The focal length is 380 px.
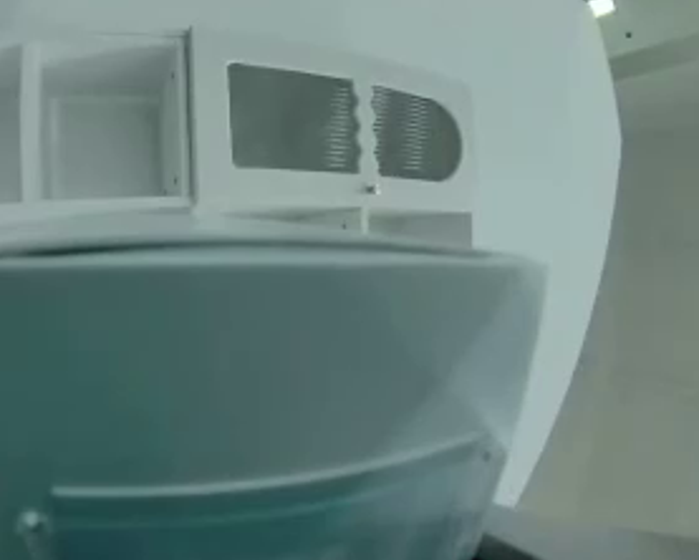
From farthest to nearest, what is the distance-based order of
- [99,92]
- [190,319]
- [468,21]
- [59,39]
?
1. [468,21]
2. [99,92]
3. [59,39]
4. [190,319]

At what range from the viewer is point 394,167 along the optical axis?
2.526 feet

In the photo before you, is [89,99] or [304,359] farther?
[89,99]

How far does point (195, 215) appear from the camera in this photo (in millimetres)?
554

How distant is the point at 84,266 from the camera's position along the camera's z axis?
1.56 inches

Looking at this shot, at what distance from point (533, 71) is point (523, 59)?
0.246ft

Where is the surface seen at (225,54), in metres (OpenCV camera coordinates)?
(-0.179, -0.371, 0.545)

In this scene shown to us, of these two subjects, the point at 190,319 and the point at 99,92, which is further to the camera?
the point at 99,92

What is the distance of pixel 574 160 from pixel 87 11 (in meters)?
1.887

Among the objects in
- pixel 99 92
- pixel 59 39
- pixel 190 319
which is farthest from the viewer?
pixel 99 92

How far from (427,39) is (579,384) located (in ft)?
6.081

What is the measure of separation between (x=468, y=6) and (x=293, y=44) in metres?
0.990

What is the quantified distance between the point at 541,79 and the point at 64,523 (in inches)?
74.93

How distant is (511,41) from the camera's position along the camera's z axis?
1383mm

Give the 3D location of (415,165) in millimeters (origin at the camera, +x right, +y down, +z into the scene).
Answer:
(141, -236, 803)

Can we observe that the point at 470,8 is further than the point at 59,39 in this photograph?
Yes

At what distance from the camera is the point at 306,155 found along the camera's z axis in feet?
2.127

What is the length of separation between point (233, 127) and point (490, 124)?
3.337 ft

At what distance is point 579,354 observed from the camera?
76.03 inches

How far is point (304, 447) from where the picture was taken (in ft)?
0.184

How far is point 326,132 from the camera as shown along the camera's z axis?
67.2 cm

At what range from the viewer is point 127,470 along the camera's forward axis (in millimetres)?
45

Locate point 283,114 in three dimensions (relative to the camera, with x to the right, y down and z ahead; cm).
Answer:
(-10.1, -28.3, 62.0)
